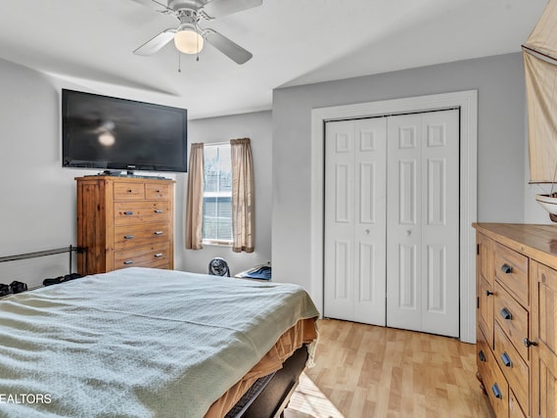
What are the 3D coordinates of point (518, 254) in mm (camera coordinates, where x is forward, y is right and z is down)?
(1272, 949, 178)

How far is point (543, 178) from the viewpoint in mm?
1647

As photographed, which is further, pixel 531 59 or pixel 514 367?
pixel 531 59

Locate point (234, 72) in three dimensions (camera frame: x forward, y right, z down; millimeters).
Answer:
(3151, -436, -1344)

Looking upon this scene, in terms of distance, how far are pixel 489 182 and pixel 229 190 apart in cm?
327

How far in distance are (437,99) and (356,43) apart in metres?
0.93

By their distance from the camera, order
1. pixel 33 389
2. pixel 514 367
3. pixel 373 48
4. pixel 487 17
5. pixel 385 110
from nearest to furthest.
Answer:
pixel 33 389 < pixel 514 367 < pixel 487 17 < pixel 373 48 < pixel 385 110

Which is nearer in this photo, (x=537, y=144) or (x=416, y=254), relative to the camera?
(x=537, y=144)

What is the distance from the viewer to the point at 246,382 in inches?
44.1

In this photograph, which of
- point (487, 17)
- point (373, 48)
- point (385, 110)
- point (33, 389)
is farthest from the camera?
point (385, 110)

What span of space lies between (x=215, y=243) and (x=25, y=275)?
231 centimetres

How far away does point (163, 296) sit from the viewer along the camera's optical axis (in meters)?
1.61

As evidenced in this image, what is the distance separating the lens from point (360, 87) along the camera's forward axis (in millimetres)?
3192

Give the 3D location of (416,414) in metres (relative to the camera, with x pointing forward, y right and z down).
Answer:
(1.84, 0.79, 1.18)

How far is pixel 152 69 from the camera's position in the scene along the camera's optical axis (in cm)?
311

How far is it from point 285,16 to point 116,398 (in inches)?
89.7

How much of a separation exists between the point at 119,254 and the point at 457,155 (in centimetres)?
344

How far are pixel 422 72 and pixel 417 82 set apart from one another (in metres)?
0.09

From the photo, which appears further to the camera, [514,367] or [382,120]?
[382,120]

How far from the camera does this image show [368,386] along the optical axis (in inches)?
83.7

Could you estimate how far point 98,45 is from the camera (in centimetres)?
258

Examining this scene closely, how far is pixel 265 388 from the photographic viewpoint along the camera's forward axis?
4.54 ft

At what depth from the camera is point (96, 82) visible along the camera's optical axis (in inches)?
136
